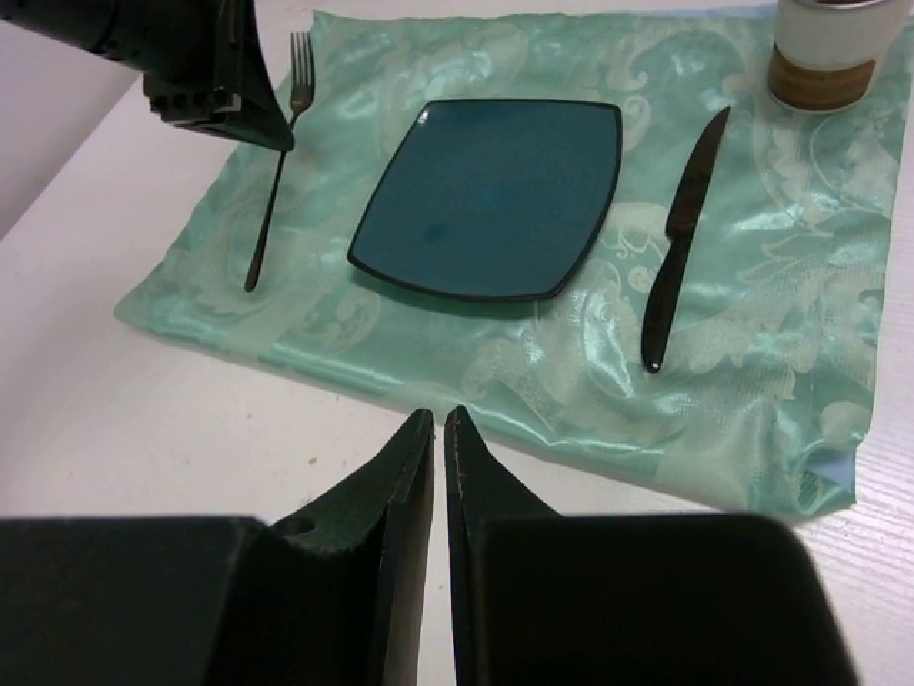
the knife near x=696, y=177 left-right relation to gripper - right
TCP to the knife near x=696, y=177 along tool axis - 10.0in
the plate near x=487, y=207 L/R - right
camera depth of the plate near x=487, y=207 - 16.2in
